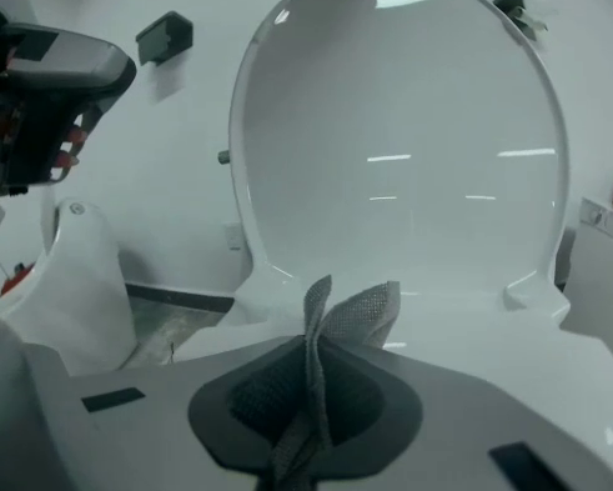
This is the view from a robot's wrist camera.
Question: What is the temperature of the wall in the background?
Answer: The photo cannot show that.

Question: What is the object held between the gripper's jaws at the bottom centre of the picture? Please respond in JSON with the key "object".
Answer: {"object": "grey cloth"}

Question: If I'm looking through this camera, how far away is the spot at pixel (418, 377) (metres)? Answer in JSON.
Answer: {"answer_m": 0.056}

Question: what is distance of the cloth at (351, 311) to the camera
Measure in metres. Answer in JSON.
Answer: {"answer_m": 0.113}

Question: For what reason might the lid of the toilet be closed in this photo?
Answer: The lid is raised, not closed.

